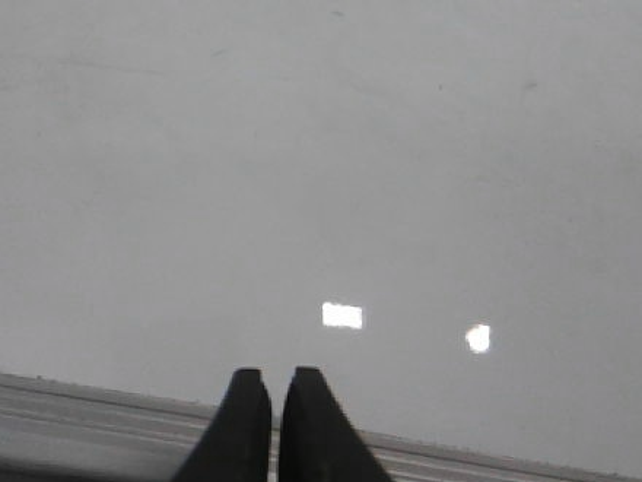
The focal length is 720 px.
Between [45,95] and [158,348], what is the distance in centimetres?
6.7

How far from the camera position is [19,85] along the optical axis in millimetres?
170

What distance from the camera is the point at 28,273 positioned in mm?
169

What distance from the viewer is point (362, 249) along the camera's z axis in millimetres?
173

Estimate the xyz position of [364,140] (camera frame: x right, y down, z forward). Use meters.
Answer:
(0.010, -0.024, 0.173)

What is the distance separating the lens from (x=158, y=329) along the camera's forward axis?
0.560ft

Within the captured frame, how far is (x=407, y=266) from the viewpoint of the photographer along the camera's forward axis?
0.173 metres

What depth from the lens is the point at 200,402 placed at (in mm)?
171

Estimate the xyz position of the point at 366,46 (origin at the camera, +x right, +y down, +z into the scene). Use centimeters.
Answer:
(1.1, -4.7, 17.4)

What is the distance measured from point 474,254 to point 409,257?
0.016 meters

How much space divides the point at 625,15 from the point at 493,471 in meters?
0.112

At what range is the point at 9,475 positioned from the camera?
15.6 cm

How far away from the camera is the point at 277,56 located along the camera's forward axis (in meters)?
0.173

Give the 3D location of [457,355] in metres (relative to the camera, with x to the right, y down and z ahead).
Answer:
(0.032, 0.027, 0.173)

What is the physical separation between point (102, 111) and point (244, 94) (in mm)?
35

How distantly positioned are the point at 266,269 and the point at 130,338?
1.42 inches

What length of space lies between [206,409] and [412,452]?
4.9cm

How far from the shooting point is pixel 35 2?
0.171 metres
